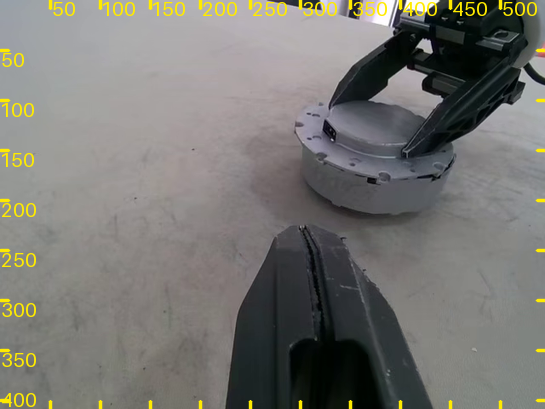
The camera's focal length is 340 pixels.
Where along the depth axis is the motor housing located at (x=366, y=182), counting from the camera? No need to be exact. Roughly 7 inches
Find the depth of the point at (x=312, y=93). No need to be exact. Roughly 13 inches
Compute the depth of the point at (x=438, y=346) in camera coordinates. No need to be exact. Roughly 5 inches
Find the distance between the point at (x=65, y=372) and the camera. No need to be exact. Roughly 5 inches
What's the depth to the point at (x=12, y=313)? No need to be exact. Roughly 6 inches
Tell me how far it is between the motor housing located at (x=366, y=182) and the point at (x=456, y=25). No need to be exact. Roughly 4 inches
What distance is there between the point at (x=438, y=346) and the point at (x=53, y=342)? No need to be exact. Roughly 6 inches
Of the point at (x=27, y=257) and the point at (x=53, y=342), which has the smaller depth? The point at (x=53, y=342)
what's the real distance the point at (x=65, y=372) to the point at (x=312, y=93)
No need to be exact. Roughly 12 inches
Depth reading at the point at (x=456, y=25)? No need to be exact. Roughly 7 inches
